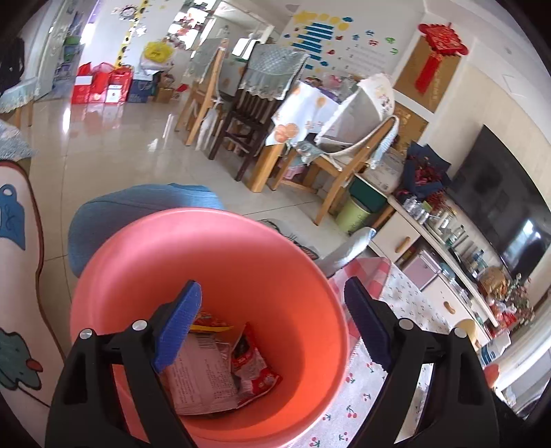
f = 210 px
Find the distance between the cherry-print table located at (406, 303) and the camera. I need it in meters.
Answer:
0.348 m
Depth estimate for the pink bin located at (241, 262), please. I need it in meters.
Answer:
0.238 m
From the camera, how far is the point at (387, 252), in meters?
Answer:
1.331 m
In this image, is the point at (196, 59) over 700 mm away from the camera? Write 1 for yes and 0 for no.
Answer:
1
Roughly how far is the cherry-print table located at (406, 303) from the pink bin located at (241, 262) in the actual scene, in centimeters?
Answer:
35.0 cm
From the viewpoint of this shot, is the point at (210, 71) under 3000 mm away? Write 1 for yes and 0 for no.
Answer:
1
